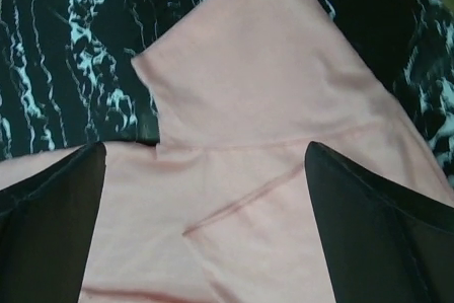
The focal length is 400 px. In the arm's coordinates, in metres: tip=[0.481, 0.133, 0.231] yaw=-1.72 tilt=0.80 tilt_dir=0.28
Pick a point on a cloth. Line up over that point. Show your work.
Cloth: at (206, 252)
Spot straight below the gripper: (304, 86)
Gap right in the picture ≈ -0.097 m
Gap up in the picture ≈ -0.178 m
Picture right, in the arm's axes = (cos(yaw), sin(yaw)) = (cos(-1.72), sin(-1.72)) = (-0.149, -0.989)
Picture up, in the arm's axes = (-sin(yaw), cos(yaw)) = (0.989, -0.149)
Move = gap right · picture right + gap up · picture up = -0.097 · (-0.149, -0.989) + (-0.178) · (0.989, -0.149) = (-0.162, 0.122) m
New position = tip + move = (0.481, 0.133) + (-0.162, 0.122) = (0.319, 0.255) m
Length of the move = √((-0.162)² + 0.122²) = 0.203 m
Already lined up (within 0.02 m)? 0.203 ≥ 0.02, so no
